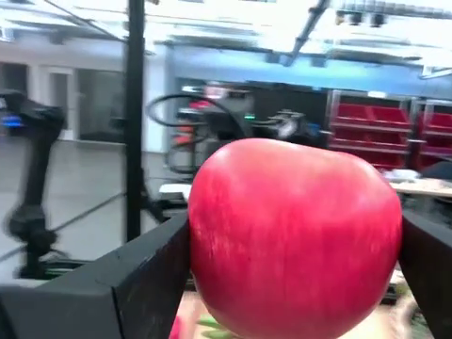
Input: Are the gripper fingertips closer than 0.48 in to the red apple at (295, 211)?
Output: No
